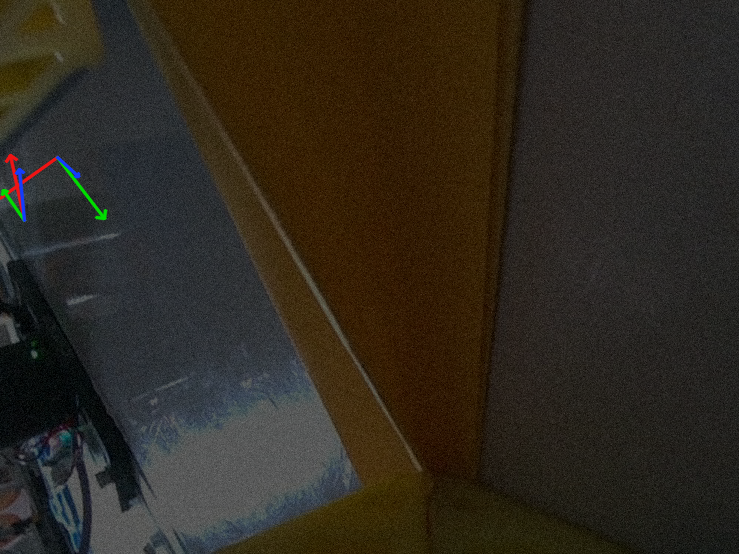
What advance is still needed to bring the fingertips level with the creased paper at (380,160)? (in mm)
About 5 millimetres.

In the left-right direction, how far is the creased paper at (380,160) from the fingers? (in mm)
7 millimetres to the left.

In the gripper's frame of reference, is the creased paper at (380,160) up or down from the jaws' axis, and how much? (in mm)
54 millimetres up.

